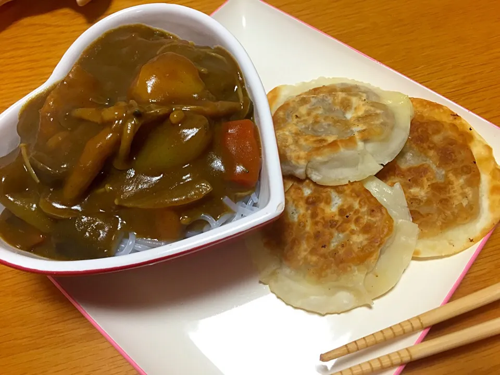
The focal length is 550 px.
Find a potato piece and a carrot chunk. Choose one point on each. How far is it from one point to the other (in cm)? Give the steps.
Potato piece: pixel (167, 80), depth: about 25.4 cm
Carrot chunk: pixel (240, 152), depth: about 25.6 cm
Offset across the image: about 4.7 cm
Depth offset = 25.6 - 25.4 = 0.2 cm
Straight-line distance = sqrt(offset across the image^2 + depth offset^2) = sqrt(4.7^2 + 0.2^2) = 4.7 cm
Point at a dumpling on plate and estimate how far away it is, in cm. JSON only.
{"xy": [336, 244], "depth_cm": 30.6}
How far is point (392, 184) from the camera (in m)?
0.318
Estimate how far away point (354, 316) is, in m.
0.291
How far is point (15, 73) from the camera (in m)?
0.355
